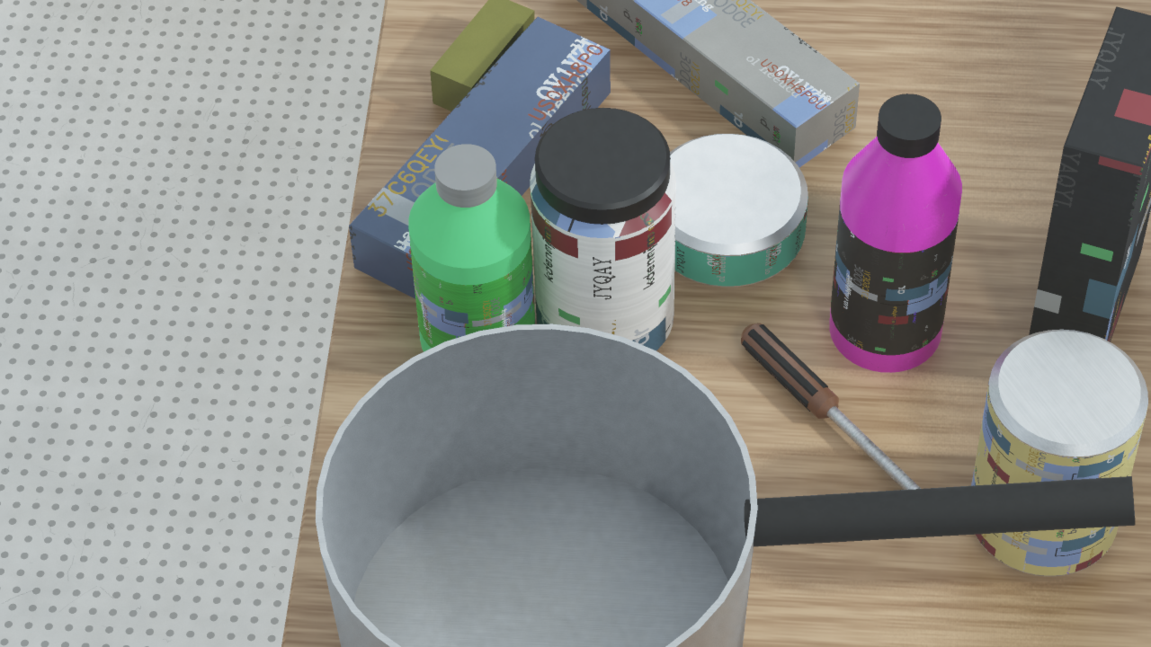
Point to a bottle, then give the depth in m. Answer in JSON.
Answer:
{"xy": [469, 250], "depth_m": 1.353}

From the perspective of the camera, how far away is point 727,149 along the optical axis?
147.7 centimetres

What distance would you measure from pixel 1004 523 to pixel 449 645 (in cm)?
28.2

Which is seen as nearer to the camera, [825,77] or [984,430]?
[984,430]

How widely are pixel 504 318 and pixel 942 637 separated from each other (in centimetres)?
27.1

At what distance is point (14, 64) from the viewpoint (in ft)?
8.373

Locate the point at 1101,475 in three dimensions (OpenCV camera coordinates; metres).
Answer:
(0.245, 0.071, 1.281)

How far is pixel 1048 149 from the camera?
152.0 cm

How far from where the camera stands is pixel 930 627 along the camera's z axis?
1333mm

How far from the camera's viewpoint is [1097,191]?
51.36 inches

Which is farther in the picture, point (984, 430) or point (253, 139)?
point (253, 139)

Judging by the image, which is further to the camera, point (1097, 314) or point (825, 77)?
point (825, 77)

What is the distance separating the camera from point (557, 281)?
4.532 feet

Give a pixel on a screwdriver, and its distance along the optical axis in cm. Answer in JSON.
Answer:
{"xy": [813, 393], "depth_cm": 140.1}

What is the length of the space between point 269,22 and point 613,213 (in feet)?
4.282

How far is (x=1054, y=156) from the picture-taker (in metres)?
1.516

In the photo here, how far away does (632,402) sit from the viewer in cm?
132.9

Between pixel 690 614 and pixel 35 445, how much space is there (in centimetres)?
107.6

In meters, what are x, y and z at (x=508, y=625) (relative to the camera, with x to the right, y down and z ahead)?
(-0.032, 0.147, 1.333)
